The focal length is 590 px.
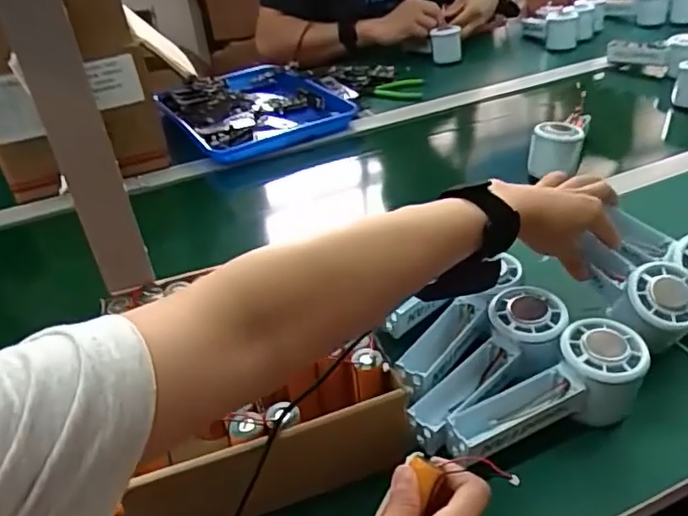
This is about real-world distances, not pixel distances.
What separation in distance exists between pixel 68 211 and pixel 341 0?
0.822 meters

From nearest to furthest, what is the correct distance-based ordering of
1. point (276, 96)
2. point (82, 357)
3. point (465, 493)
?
point (82, 357), point (465, 493), point (276, 96)

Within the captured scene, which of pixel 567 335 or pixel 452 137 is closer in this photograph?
pixel 567 335

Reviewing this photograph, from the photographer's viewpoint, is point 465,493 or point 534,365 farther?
point 534,365

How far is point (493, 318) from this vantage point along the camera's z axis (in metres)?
0.450

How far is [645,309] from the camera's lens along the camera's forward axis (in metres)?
0.451

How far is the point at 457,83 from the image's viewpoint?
1028 millimetres

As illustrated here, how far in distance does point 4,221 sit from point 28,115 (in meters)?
0.158

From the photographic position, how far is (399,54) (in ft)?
3.726

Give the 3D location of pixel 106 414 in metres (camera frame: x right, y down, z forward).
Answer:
(-0.092, 0.060, 0.230)

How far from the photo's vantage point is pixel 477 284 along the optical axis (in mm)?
446

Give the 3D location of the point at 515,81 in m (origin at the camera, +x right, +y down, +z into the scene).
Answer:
(0.288, -0.296, 0.997)

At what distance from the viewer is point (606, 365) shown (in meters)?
0.403

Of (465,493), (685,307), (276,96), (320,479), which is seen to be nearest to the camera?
(465,493)

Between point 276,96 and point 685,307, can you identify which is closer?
point 685,307

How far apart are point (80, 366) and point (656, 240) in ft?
1.523

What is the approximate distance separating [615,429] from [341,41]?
93.0 cm

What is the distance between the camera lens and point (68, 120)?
1.378ft

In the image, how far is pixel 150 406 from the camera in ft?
0.789

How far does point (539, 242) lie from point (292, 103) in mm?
654

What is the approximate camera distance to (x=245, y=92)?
1040 millimetres

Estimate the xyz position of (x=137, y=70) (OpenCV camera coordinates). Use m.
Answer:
(-0.271, -0.246, 0.781)

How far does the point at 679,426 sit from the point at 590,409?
65 millimetres
